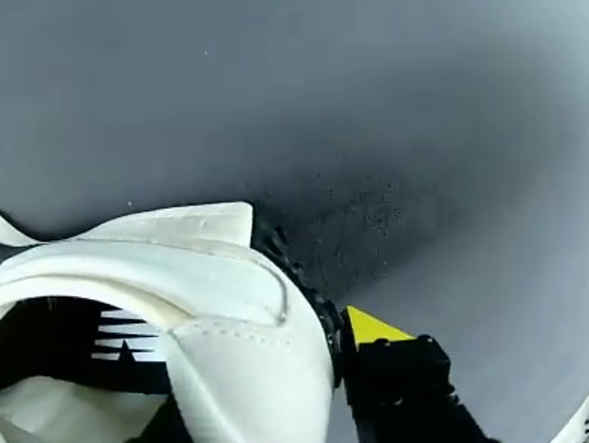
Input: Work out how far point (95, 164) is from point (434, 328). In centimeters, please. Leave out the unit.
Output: 21.4
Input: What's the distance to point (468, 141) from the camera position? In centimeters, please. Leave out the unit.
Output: 17.4
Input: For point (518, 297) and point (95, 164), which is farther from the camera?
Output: point (518, 297)
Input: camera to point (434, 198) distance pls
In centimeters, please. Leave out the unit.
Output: 17.1
